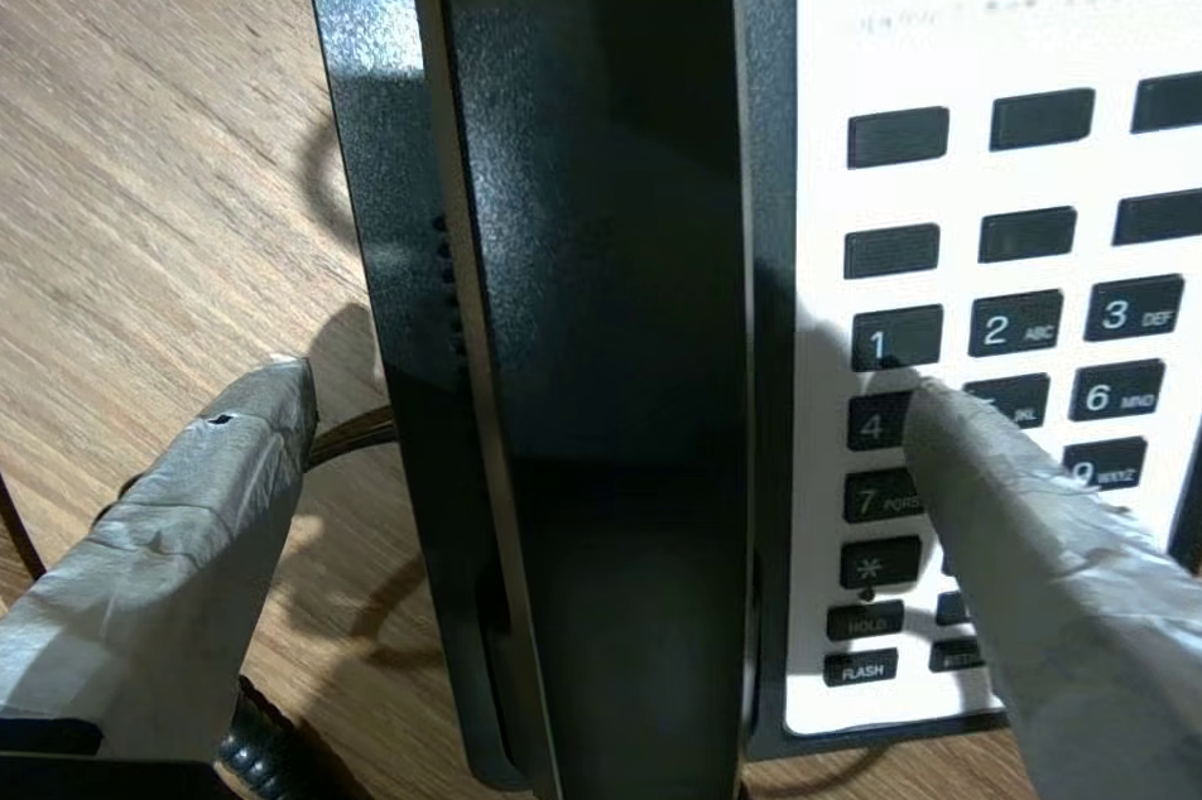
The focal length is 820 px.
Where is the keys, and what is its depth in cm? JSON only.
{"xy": [1000, 335], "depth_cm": 14.0}
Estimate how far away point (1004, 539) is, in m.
0.114
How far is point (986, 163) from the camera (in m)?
0.128
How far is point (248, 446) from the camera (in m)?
0.123
